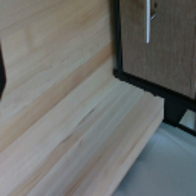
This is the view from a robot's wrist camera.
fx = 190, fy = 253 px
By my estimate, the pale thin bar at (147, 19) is 44.5 centimeters from the camera.
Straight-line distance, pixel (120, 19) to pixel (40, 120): 28.0 centimeters.
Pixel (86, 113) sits 51.0 centimeters from the camera.
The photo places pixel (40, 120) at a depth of 41.7 centimeters.
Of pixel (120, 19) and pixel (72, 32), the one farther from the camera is pixel (120, 19).
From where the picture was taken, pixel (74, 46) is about 44.5 centimeters away.
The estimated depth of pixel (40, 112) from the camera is 41.4 centimeters.
